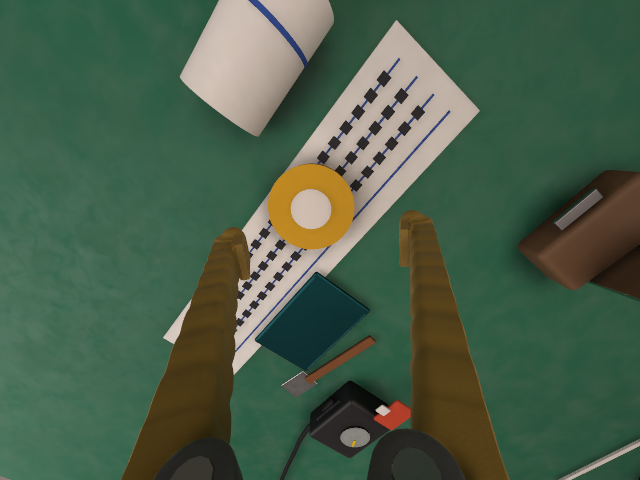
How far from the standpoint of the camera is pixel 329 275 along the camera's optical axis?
40.1 cm

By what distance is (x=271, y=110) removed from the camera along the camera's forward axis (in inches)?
10.66

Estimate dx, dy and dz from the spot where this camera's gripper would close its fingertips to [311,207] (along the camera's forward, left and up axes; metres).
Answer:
(0.102, 0.014, 0.043)

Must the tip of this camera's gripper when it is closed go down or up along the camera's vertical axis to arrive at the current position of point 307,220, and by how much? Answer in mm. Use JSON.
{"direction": "up", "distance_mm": 26}

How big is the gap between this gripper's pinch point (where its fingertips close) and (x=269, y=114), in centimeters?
15.6

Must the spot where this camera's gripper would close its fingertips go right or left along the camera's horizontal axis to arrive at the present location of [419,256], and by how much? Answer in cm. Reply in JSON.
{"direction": "right", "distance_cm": 5.6}

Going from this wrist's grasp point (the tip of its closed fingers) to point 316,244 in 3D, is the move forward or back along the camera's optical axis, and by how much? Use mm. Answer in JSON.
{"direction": "forward", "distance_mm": 122}

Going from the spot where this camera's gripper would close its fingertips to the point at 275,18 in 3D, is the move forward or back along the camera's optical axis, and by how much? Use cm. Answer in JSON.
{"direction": "back", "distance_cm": 2.1}

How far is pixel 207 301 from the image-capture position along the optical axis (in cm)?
12.3

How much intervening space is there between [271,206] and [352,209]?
0.11 metres

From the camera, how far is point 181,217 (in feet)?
1.22

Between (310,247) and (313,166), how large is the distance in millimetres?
114

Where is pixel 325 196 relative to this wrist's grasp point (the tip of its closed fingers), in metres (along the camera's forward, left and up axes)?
(0.096, -0.005, 0.058)

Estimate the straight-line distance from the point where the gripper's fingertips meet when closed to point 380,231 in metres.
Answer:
0.17

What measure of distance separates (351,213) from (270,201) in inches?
4.45

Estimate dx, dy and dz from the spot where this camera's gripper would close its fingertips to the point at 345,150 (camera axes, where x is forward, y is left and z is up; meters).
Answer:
(0.098, -0.032, 0.120)

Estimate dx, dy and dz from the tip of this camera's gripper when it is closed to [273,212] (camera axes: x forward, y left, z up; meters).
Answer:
(0.107, 0.067, 0.037)

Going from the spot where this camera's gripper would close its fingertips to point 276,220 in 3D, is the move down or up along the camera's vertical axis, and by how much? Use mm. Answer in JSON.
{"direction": "up", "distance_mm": 26}

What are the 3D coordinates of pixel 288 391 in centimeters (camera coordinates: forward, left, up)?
(48.9, 6.3, -30.3)

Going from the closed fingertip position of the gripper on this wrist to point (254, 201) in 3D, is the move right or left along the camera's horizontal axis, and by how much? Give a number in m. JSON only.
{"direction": "left", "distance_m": 0.099}
